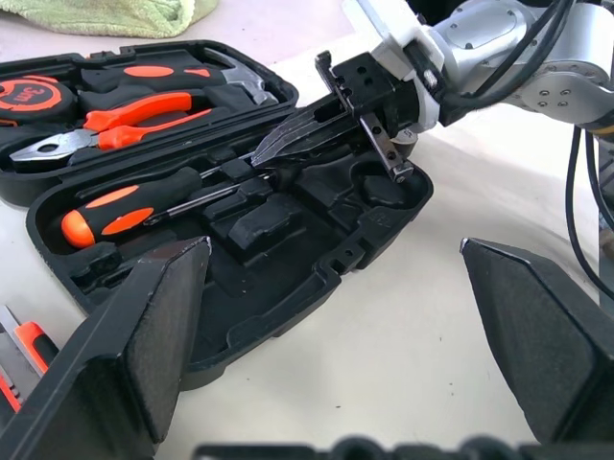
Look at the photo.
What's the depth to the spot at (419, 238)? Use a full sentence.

The distance between the camera and the spot at (419, 238) comes out to 270 mm.

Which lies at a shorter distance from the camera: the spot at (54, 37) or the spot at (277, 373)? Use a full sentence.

The nearer to the camera, of the spot at (54, 37) and the spot at (277, 373), is the spot at (277, 373).

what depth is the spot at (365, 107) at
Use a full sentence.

As far as I can tell, the spot at (365, 107) is 232 mm from the camera.

